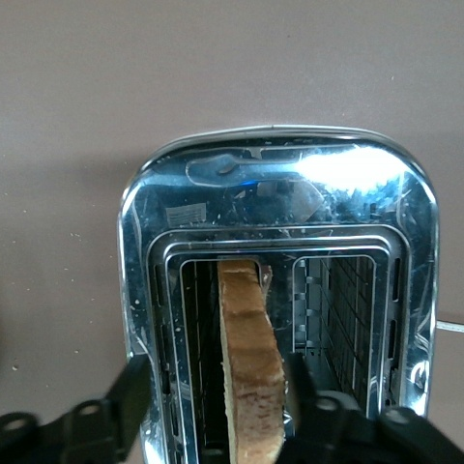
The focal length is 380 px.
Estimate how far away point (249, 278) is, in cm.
17.9
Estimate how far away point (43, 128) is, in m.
0.337
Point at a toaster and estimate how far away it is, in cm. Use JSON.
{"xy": [331, 207], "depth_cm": 16.1}
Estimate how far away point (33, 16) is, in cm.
31.5
